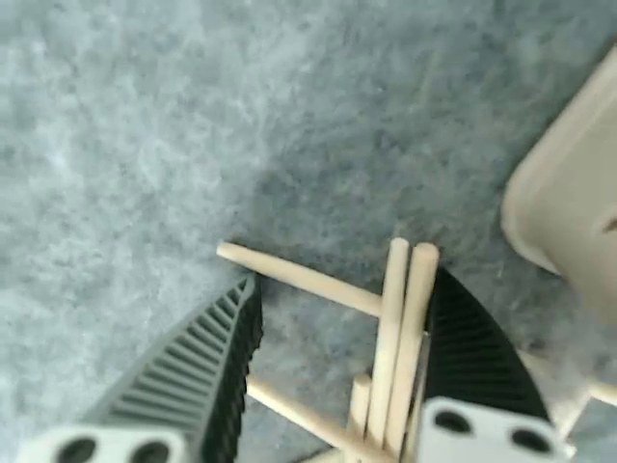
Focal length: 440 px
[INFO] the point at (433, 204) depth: 12.2 cm
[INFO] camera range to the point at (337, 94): 11.0 cm
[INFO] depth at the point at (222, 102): 11.2 cm
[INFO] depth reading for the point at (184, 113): 11.3 cm
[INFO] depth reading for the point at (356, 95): 11.0 cm
